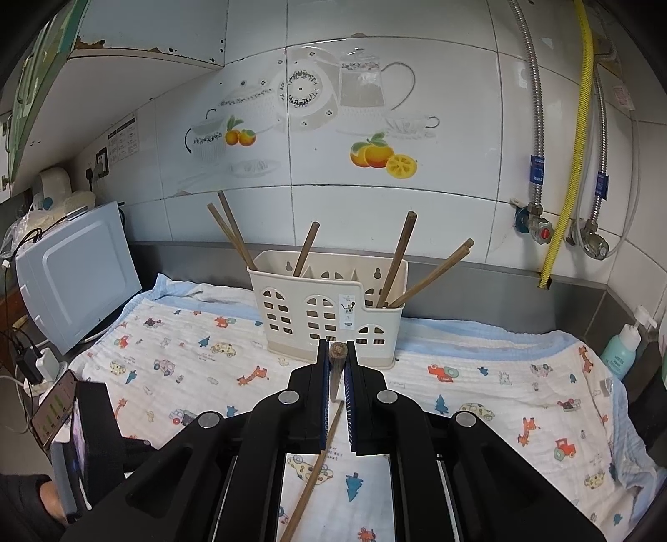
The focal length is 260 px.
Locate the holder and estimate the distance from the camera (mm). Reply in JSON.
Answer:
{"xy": [329, 317], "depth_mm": 310}

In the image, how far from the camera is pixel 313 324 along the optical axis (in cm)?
32.4

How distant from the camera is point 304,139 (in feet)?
1.168

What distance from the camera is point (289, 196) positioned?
0.410 meters

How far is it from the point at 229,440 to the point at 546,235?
393mm

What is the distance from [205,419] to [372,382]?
0.200 ft

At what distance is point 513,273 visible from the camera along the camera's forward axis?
34.8 centimetres

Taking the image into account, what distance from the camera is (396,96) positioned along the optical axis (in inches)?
11.43

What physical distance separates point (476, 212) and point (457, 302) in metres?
0.154

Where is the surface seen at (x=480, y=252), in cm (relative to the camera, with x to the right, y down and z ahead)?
(24.3, -5.2, 37.0)

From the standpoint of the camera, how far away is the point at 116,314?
45.5 centimetres

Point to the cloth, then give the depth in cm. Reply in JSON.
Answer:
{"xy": [480, 400], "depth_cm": 27.5}

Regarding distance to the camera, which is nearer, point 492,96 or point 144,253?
point 492,96

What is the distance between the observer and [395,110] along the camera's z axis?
302mm

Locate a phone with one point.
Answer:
(54, 405)

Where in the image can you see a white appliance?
[79, 271]

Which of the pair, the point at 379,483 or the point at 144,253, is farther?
the point at 144,253

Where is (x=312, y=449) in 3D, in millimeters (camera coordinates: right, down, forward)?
(-6, 50, 65)

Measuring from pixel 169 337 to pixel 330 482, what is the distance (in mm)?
374

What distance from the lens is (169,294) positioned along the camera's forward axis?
0.523 m

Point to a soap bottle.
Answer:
[621,346]

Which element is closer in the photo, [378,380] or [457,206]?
[378,380]
